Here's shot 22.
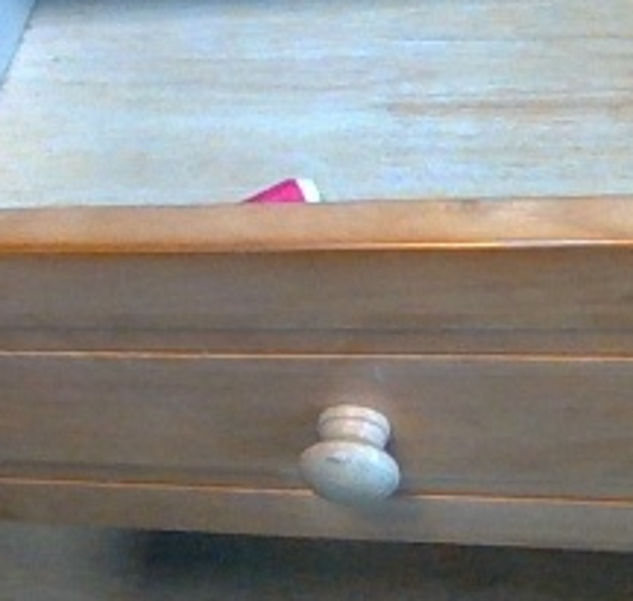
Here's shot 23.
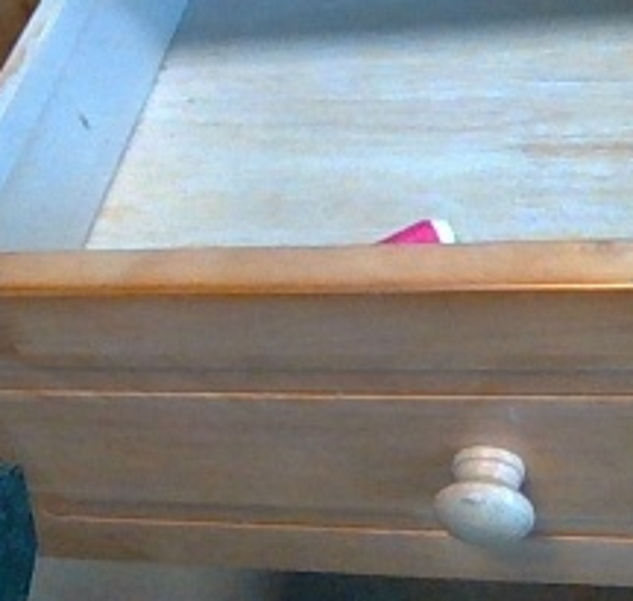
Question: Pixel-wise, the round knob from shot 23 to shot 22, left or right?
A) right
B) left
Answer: B) left

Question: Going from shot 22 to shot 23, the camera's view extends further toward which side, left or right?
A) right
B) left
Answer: B) left

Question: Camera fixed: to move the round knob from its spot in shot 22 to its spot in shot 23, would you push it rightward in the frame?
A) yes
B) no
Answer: A) yes

